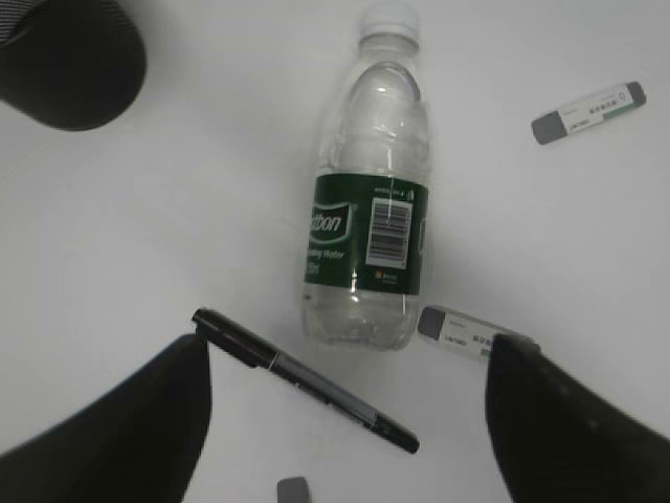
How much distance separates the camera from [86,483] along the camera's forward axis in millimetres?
67

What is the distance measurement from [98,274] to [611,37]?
0.326 meters

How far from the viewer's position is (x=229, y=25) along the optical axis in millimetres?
301

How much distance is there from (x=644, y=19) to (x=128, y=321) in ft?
1.141

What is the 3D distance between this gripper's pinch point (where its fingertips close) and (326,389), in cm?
16.6

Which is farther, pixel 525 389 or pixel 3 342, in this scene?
pixel 3 342

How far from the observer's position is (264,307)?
28.6 cm

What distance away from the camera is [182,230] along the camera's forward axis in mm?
288

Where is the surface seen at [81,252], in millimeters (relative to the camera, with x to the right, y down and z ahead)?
(-139, 11, 284)

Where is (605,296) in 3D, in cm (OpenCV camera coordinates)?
(15.4, 3.6, 29.5)

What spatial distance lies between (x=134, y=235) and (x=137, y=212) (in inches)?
0.51

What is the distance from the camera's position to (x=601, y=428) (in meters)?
0.079

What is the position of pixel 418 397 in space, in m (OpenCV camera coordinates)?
(0.046, 0.091, 0.286)

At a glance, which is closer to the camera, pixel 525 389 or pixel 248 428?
pixel 525 389

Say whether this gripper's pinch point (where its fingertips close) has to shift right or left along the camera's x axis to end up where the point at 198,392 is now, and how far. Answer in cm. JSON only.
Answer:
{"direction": "left", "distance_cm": 3.2}

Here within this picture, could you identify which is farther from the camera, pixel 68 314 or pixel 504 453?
pixel 68 314

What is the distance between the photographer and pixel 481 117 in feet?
0.990

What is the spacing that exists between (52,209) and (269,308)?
0.429 feet

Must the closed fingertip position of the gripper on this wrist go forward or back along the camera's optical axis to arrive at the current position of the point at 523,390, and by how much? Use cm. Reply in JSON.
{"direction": "back", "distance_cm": 2.3}

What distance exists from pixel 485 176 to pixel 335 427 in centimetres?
16.4

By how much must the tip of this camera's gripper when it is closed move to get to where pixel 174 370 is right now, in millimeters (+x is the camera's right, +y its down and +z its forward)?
(-33, -6, -22)

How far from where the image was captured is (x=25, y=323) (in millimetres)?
279

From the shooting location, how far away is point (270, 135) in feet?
0.969

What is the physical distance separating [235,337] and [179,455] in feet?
0.576

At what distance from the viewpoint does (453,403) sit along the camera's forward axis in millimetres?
286
